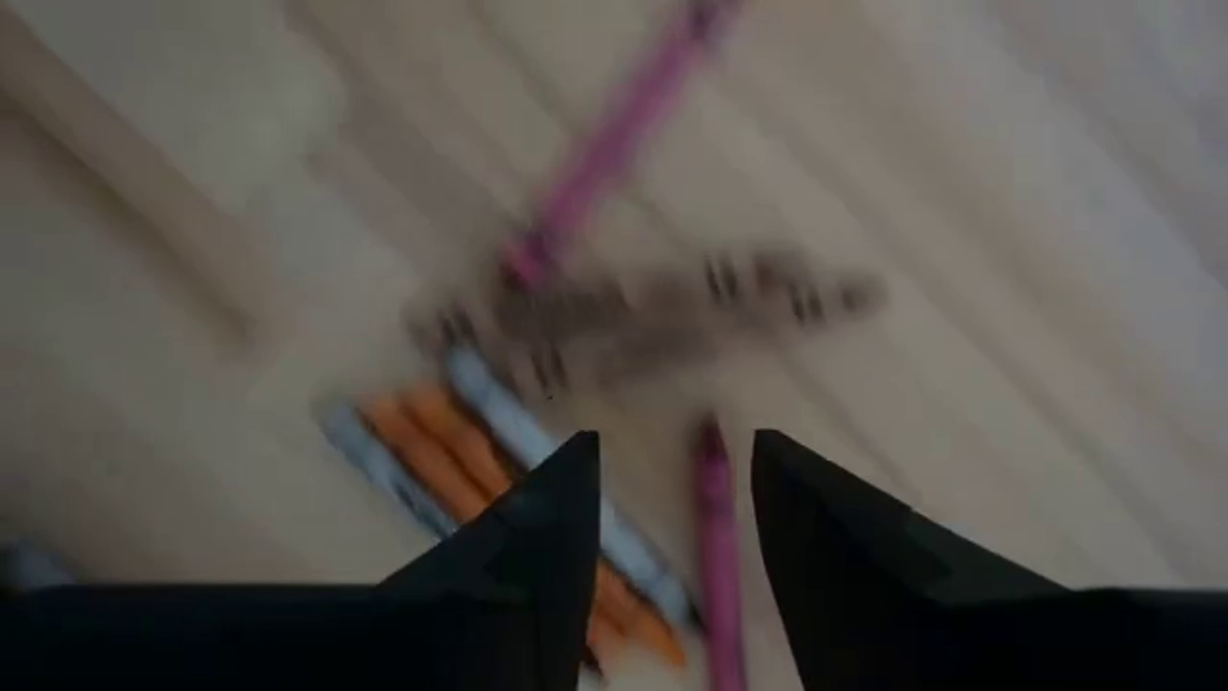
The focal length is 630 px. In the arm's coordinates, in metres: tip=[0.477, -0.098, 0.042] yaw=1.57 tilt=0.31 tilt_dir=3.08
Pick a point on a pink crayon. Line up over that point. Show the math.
Pink crayon: at (714, 473)
Where the gripper would land: (662, 416)
Gap right in the picture ≈ 0.012 m
Gap up in the picture ≈ -0.013 m
Picture right, in the arm's axes = (cos(yaw), sin(yaw)) = (cos(1.57), sin(1.57)) = (0.001, 1.000)
Picture up, in the arm's axes = (-sin(yaw), cos(yaw)) = (-1.000, 0.001)
Move = gap right * picture right + gap up * picture up = 0.012 * (0.001, 1.000) + (-0.013) * (-1.000, 0.001) = (0.013, 0.012) m
Target = tip + move = (0.477, -0.098) + (0.013, 0.012) = (0.490, -0.086) m
Distance to move = sqrt(0.013^2 + 0.012^2) = 0.018 m
Lined up already (within 0.02 m)? 0.018 < 0.02, so yes
